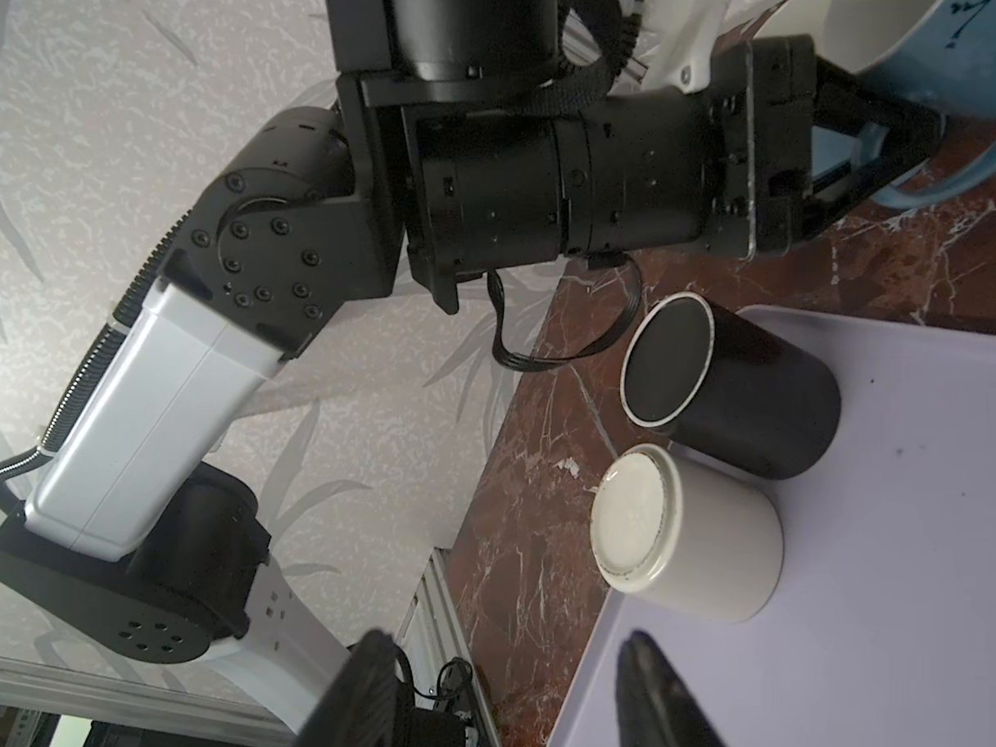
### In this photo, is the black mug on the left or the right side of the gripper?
right

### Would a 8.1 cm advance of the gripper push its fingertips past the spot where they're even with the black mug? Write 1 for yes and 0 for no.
0

